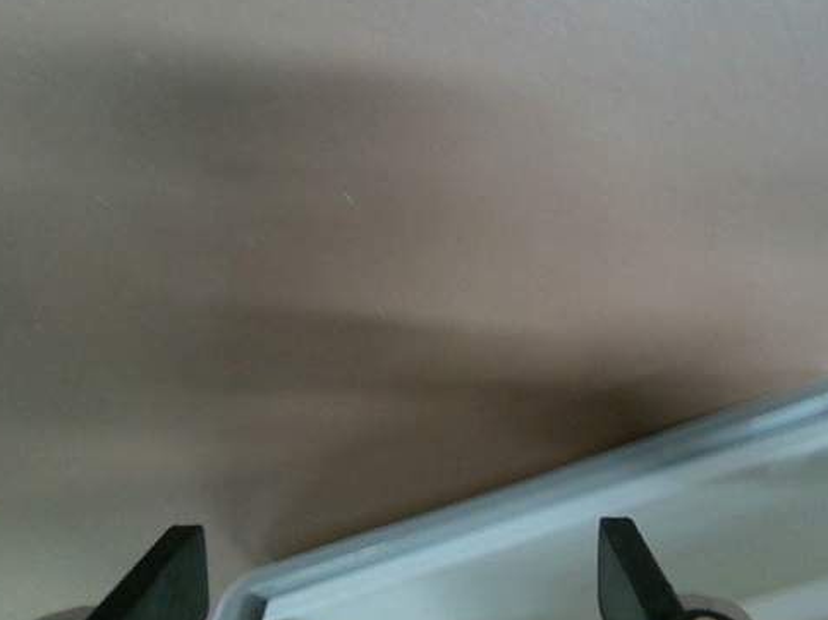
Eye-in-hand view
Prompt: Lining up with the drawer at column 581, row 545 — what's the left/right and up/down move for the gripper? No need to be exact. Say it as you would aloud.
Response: Sixty-two millimetres to the right, forty-eight millimetres down.

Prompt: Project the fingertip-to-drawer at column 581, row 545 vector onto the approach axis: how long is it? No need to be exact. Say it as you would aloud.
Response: Ninety-three millimetres.

